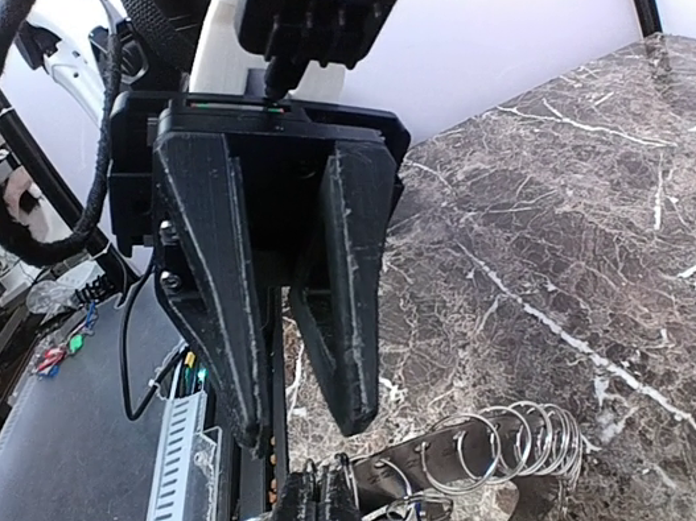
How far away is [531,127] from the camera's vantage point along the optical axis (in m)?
0.506

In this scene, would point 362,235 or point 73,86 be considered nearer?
point 362,235

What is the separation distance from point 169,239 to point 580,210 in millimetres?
339

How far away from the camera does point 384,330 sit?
355mm

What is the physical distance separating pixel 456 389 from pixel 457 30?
1.762 feet

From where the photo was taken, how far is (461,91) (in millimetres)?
645

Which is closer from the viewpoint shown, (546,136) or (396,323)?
(396,323)

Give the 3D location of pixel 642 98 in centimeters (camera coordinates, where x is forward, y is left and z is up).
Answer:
(44.3, -35.7, 19.2)

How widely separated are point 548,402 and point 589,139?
319 millimetres

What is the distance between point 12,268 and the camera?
1005 mm

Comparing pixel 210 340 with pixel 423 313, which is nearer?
pixel 210 340

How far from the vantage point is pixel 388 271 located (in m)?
0.414

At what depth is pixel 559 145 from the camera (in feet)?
1.472

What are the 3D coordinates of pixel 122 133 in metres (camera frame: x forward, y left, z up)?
(0.128, 0.071, 0.041)

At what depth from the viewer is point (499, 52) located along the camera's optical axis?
24.50 inches

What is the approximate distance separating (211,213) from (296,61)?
4.9 cm

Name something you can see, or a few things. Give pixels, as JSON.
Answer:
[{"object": "keyring", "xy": [509, 450]}]

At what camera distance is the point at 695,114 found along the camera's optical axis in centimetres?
37.0
